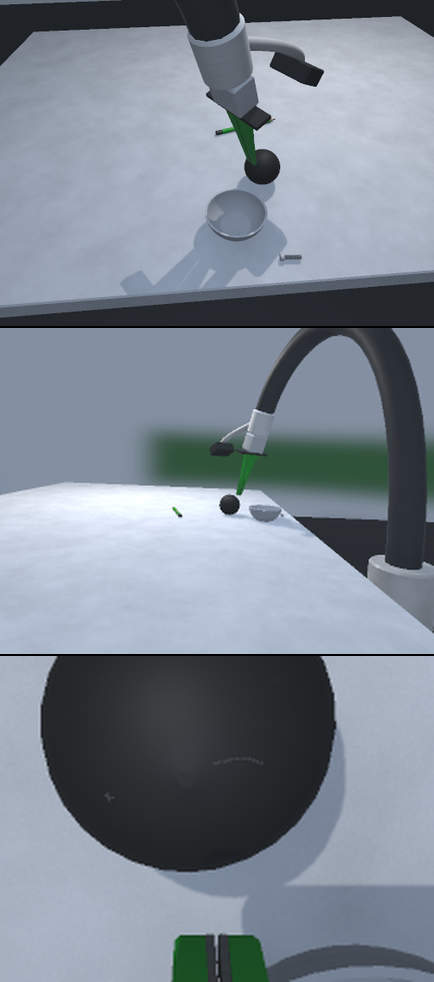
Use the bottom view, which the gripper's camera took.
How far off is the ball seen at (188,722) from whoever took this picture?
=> 11.4 centimeters from the camera.
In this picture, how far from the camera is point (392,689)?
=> Around 17.1 centimeters.
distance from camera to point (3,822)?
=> 18.0 centimeters or so.
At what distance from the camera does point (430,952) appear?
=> Depth: 20.0 centimeters.
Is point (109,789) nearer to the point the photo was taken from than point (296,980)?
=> Yes.
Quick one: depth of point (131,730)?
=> Somewhere near 11.6 centimeters.
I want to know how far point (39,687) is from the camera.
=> Maybe 16.7 centimeters.
